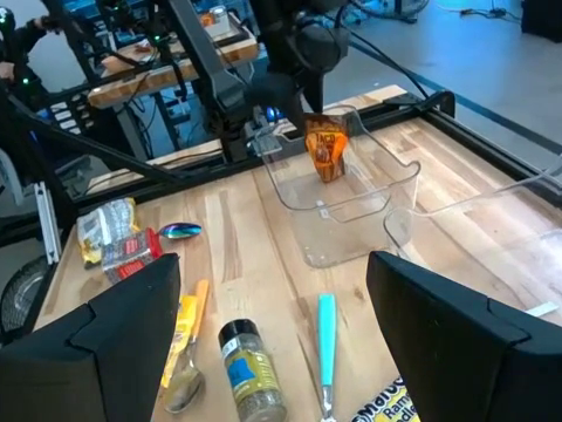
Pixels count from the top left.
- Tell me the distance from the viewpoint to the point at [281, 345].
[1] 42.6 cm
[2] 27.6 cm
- [1] 42.6 cm
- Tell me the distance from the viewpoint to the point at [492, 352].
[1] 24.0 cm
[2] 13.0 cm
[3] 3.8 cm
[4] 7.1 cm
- [4] 7.1 cm
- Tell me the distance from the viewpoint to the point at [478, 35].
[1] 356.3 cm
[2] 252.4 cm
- [1] 356.3 cm
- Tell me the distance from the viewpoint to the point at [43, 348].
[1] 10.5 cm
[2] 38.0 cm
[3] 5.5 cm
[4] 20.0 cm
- [3] 5.5 cm
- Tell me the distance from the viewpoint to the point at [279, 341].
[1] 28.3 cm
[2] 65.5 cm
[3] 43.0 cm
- [3] 43.0 cm
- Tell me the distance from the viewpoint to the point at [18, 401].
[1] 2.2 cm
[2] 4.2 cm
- [2] 4.2 cm
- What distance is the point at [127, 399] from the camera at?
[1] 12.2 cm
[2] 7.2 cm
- [2] 7.2 cm
